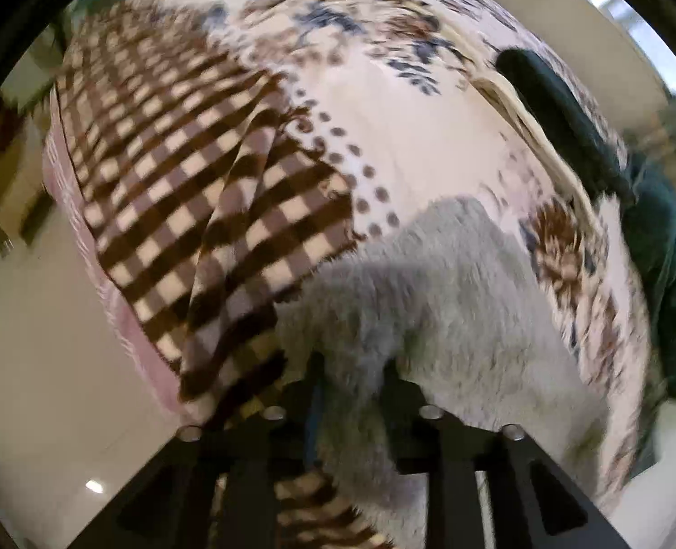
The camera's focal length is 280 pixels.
- closer to camera: the spot at pixel (423, 115) or the spot at pixel (136, 263)?
- the spot at pixel (136, 263)
- Where along the depth axis is the spot at pixel (439, 432), counting from the camera?
- 6.1 centimeters
- i need the depth for the spot at pixel (370, 297)
- 12.5 centimeters
- Range to the spot at pixel (463, 81)?
- 26.0 centimeters
- What's the front-to-back distance from the spot at pixel (468, 253) to the spot at pixel (487, 183), relative to the camera?
- 6.5 centimeters
- How far from the spot at pixel (370, 297) is the spot at pixel (463, 81)?
- 32.2 centimeters
